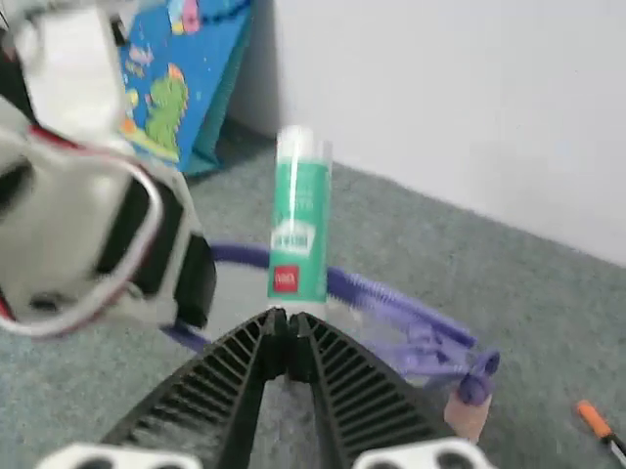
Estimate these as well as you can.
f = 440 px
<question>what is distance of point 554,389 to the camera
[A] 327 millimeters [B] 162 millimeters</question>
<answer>A</answer>
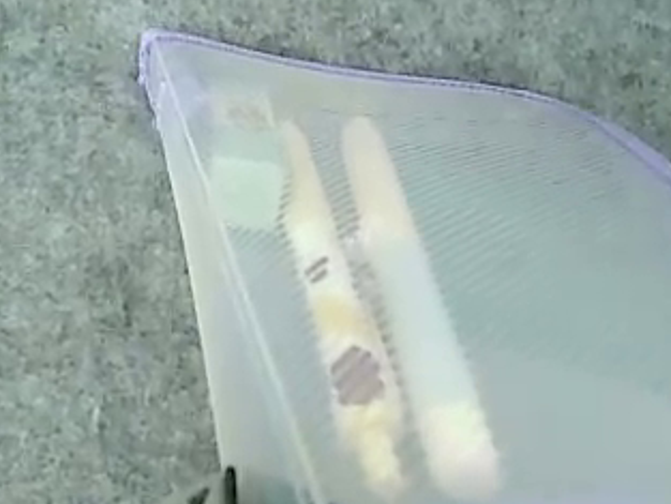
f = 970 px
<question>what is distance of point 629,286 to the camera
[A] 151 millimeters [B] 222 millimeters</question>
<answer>B</answer>
